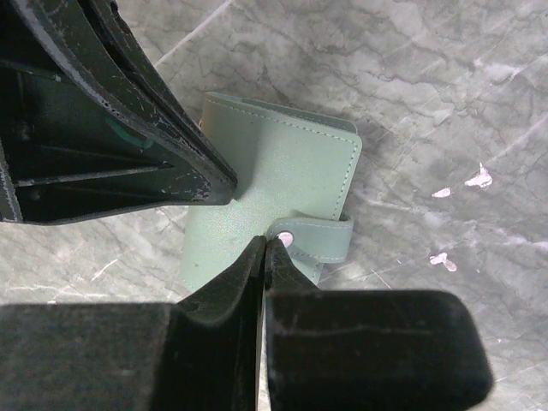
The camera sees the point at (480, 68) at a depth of 13.5 centimetres.
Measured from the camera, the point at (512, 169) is 14.1 centimetres away.
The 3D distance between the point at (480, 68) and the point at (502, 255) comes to 8.2 centimetres.
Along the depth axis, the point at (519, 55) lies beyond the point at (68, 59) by 5.6 centimetres.
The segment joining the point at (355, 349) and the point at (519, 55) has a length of 15.0 centimetres.
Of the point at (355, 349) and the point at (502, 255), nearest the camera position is the point at (355, 349).
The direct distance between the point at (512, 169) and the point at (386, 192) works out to 5.2 centimetres.
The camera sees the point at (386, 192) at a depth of 15.8 centimetres.
